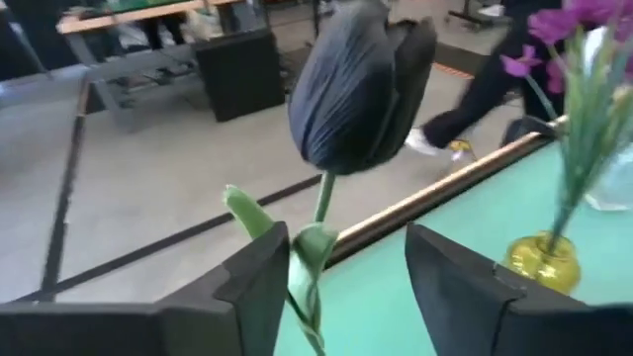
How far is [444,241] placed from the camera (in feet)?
0.294

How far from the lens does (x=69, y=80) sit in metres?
3.888

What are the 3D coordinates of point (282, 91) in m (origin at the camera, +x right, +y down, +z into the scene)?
(-0.327, -0.792, 2.827)

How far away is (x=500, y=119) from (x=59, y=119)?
12.834ft

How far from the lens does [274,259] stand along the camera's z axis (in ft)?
0.267

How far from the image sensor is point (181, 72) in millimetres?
2820

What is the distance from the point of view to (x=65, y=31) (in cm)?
202.7

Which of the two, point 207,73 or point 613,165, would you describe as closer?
point 613,165

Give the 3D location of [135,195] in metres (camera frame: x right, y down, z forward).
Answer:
(-1.169, 0.090, 2.018)

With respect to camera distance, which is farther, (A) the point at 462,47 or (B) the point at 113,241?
(A) the point at 462,47

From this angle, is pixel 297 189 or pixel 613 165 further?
pixel 297 189

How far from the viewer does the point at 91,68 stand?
2278 mm

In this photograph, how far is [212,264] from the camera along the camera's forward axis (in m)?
1.538

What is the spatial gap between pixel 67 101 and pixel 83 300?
288.4cm

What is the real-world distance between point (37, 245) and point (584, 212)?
7.696ft

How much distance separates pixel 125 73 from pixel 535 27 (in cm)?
278.3

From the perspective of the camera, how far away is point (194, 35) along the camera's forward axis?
2.565 metres

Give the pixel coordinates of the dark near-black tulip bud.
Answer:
(361, 84)
